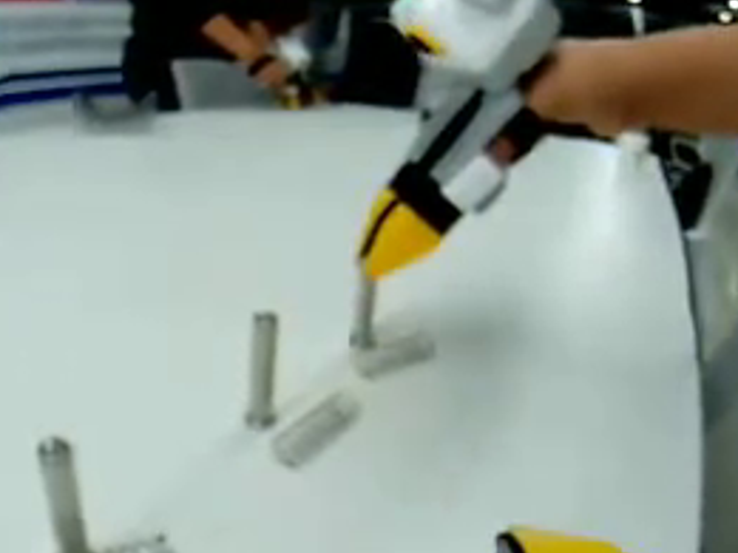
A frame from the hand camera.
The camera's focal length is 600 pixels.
[request] What's the distance from my viewpoint to the surface at (4, 299) in inches? Number only.
[reply] 14.5
[request] How far away does the surface at (222, 80) sit from the point where this was shot in inches? Number only.
[reply] 59.5
[request] Which one is closer up, the surface at (177, 486) or the surface at (154, 180)?
[reply] surface at (177, 486)
[request] Now determine: the surface at (254, 97) or the surface at (574, 60), which is farther from the camera?
[reply] surface at (254, 97)
[request] Work out how far the surface at (719, 387) is from the camera's viewpoint. Use inches. Number only.
[reply] 15.0
[request] How far is the surface at (177, 486) away from the surface at (574, 60) in inches? Number only.
[reply] 11.4
[request] Say how far the surface at (4, 299) is from the surface at (154, 180). Use inches. Number only.
[reply] 15.2
